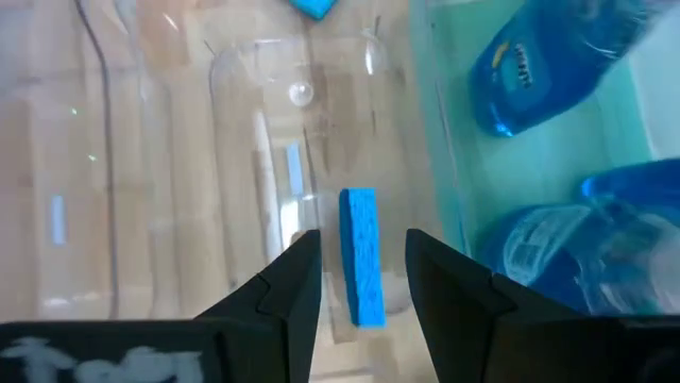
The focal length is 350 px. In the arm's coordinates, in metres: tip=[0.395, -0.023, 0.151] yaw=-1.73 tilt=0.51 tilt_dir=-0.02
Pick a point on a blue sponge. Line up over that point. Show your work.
Blue sponge: pixel (359, 243)
Where the gripper would land: (370, 246)
Error right in the picture ≈ -0.005 m
Error up in the picture ≈ 0.001 m
Picture right, in the arm's axes = (cos(yaw), sin(yaw)) = (cos(-1.73), sin(-1.73)) = (-0.159, -0.987)
Picture up, in the arm's axes = (-sin(yaw), cos(yaw)) = (0.987, -0.159)
Move = error right × picture right + error up × picture up = -0.005 × (-0.159, -0.987) + 0.001 × (0.987, -0.159) = (0.002, 0.005) m
Target = tip + move = (0.395, -0.023) + (0.002, 0.005) = (0.397, -0.018) m
Length of the move = √(0.002² + 0.005²) = 0.005 m
Lined up before the move (within 0.02 m)? 0.005 < 0.02, so yes
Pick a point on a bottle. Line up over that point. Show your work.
Bottle: pixel (546, 59)
Where the gripper would land: (370, 246)
Error right in the picture ≈ 0.093 m
Error up in the picture ≈ 0.096 m
Picture right, in the arm's axes = (cos(yaw), sin(yaw)) = (cos(-1.73), sin(-1.73)) = (-0.159, -0.987)
Picture up, in the arm's axes = (-sin(yaw), cos(yaw)) = (0.987, -0.159)
Move = error right × picture right + error up × picture up = 0.093 × (-0.159, -0.987) + 0.096 × (0.987, -0.159) = (0.080, -0.107) m
Target = tip + move = (0.395, -0.023) + (0.080, -0.107) = (0.475, -0.130) m
Length of the move = √(0.080² + (-0.107)²) = 0.134 m
Lined up before the move (within 0.02 m)? 0.134 ≥ 0.02, so no
